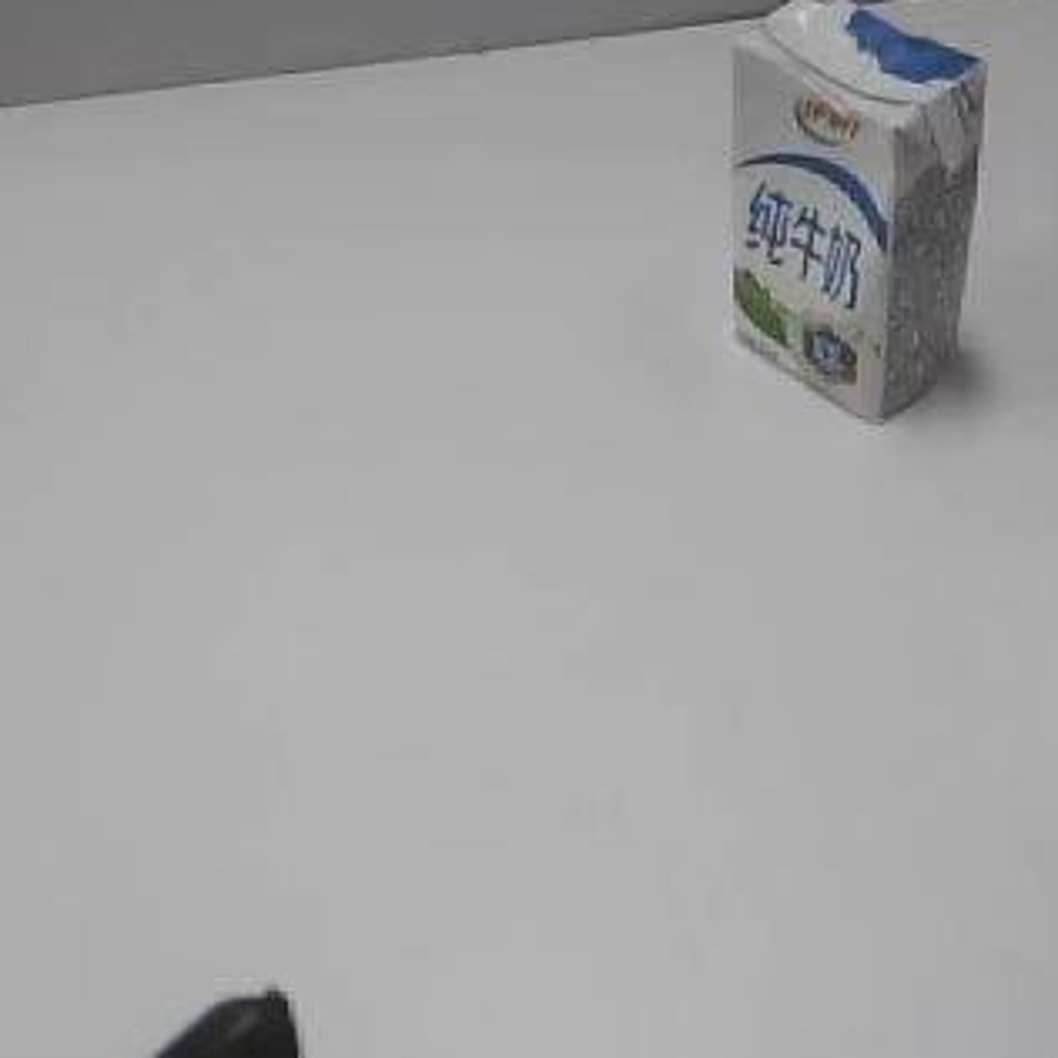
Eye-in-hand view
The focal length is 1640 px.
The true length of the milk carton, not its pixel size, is 4.4 inches.
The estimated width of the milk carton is 2.7 inches.
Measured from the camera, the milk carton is 16.7 inches away.
